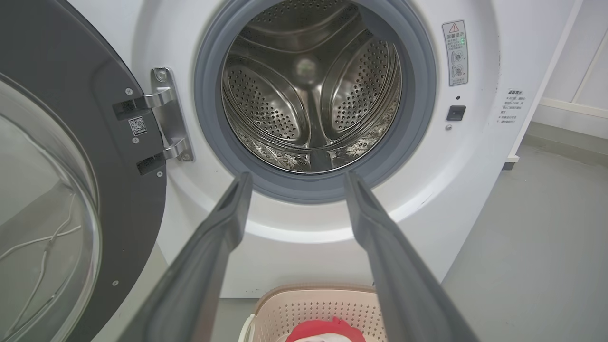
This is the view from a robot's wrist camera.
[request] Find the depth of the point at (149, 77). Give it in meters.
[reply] 0.310m
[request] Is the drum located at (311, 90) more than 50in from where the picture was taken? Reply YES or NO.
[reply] NO
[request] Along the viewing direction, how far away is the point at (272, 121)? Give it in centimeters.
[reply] 77.1cm
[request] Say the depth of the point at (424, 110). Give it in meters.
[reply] 0.336m
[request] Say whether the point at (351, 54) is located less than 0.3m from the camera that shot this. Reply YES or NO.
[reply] NO
